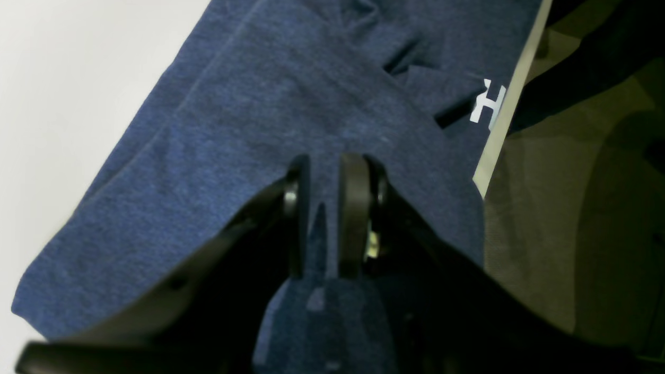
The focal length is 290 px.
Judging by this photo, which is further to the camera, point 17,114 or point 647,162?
point 647,162

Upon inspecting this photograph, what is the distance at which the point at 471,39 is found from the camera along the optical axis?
203 mm

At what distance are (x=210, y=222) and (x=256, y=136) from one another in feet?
0.18

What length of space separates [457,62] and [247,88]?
14.2 centimetres

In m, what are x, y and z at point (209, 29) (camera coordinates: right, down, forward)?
(-0.080, -0.102, 0.189)

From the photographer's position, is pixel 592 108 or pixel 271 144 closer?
pixel 271 144

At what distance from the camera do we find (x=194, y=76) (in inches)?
7.18

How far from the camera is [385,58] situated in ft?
0.59

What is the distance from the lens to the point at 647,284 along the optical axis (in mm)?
965

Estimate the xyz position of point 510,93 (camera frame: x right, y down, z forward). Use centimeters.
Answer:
(13.1, -6.9, 21.0)

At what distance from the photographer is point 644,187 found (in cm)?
100.4

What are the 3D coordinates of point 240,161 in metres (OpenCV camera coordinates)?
(-0.052, -0.015, 0.165)

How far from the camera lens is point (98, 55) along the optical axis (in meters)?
0.18

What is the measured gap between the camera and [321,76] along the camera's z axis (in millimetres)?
158

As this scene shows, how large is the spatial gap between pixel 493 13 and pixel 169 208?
25.7 cm

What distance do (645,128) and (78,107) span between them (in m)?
1.58

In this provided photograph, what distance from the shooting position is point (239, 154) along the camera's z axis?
165 mm

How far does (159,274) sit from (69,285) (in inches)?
1.73

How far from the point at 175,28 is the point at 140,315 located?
20.0 cm

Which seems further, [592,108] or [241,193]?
[592,108]

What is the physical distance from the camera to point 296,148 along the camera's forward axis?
6.52 inches
